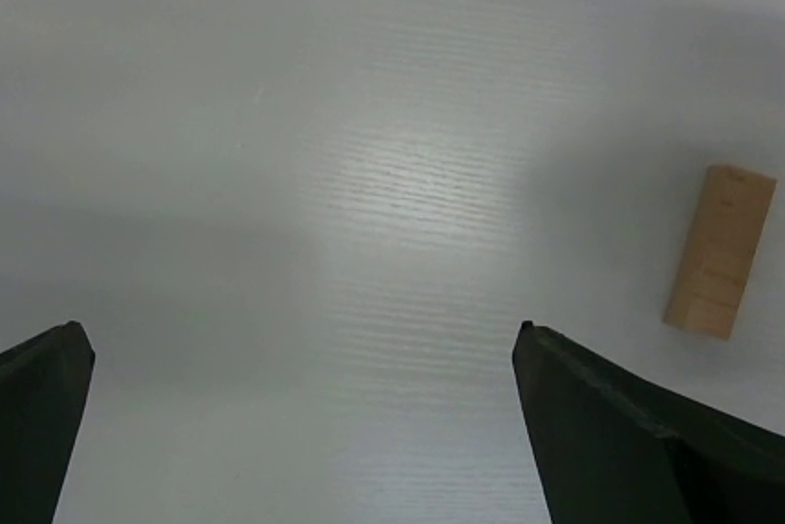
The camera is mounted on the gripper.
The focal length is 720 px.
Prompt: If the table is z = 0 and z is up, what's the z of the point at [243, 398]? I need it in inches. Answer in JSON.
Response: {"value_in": 0.0}

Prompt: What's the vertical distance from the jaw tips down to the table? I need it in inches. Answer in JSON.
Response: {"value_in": 6.1}

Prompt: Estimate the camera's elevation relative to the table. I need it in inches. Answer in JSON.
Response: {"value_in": 11.8}

